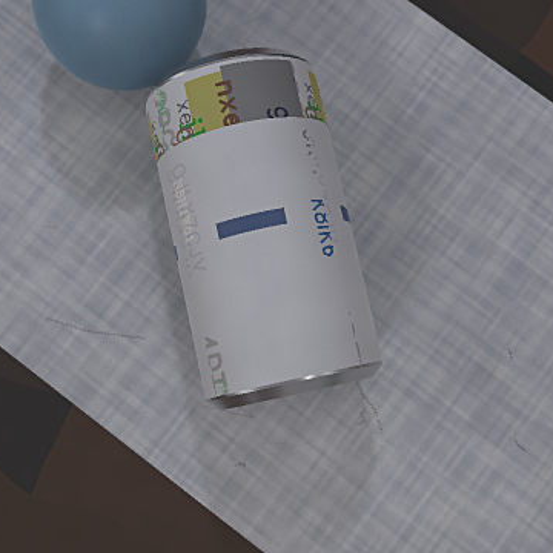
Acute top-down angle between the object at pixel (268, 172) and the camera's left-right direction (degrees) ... 78
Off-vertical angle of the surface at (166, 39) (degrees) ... 28
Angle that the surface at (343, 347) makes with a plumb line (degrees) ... 57
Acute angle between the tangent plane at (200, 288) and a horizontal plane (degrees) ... 52
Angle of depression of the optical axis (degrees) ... 82
